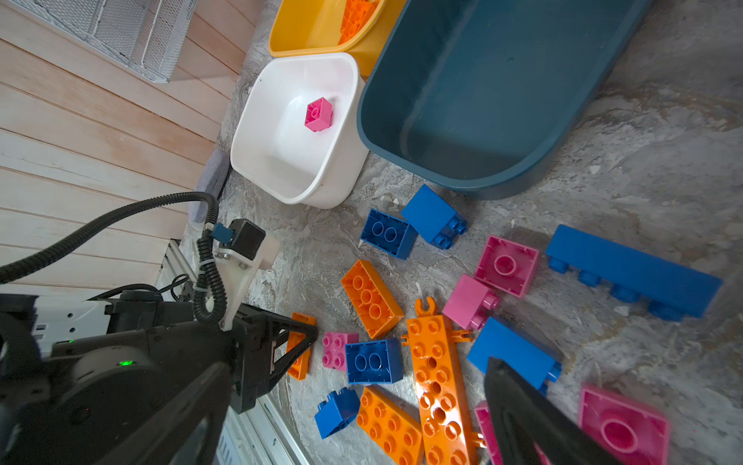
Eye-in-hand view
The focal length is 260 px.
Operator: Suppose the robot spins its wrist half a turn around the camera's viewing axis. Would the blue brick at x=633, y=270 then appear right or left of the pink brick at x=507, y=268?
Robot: Left.
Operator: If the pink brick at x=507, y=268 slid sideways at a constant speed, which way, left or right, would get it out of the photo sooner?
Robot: Right.
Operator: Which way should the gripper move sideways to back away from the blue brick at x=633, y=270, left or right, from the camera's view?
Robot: Left.
